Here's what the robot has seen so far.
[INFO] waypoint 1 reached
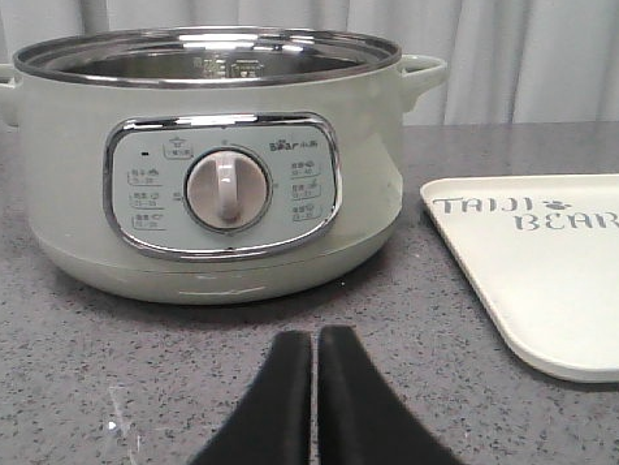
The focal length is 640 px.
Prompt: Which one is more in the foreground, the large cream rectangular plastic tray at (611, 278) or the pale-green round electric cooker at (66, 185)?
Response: The pale-green round electric cooker is the nearer one.

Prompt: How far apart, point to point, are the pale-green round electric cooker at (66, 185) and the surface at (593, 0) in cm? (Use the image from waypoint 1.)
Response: Straight line: 64.1 centimetres.

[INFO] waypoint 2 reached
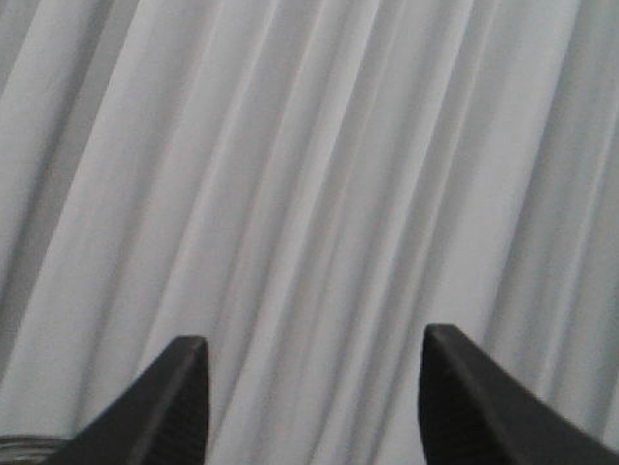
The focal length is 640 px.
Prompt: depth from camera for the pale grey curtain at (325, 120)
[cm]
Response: The pale grey curtain at (325, 120) sits about 91.7 centimetres away.

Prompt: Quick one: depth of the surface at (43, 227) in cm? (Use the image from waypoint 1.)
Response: Close to 36.9 centimetres.

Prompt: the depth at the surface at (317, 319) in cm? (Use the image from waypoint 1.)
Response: The camera is 36.7 centimetres from the surface at (317, 319).

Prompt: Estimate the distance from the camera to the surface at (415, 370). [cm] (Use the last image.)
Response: The camera is 86.7 centimetres from the surface at (415, 370).

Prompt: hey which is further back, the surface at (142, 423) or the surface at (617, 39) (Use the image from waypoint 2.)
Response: The surface at (617, 39), it's more distant.

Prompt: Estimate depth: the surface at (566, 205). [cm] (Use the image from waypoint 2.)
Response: That's 98.0 centimetres.

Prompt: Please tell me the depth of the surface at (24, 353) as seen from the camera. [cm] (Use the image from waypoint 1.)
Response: Somewhere near 33.8 centimetres.

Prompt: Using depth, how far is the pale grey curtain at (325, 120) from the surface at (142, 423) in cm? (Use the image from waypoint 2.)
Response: Somewhere around 85.3 centimetres.

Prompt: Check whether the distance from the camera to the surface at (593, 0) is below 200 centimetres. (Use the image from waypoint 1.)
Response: yes

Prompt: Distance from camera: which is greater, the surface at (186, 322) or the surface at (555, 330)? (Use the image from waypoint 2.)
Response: The surface at (555, 330) sits farther back.

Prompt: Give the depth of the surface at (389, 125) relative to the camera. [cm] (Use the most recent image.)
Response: The surface at (389, 125) sits about 94.1 centimetres away.

